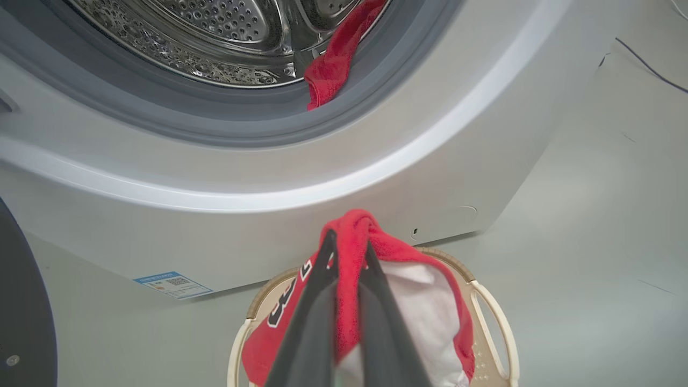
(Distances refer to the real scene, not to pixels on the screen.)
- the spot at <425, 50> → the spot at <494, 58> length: 3.0 in
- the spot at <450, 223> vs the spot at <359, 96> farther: the spot at <450, 223>
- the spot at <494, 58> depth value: 9.3 in
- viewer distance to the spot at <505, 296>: 18.1 in
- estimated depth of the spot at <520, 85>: 9.2 in
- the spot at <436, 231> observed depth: 17.5 in
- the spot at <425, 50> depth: 8.4 in
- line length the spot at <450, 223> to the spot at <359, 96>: 11.2 in
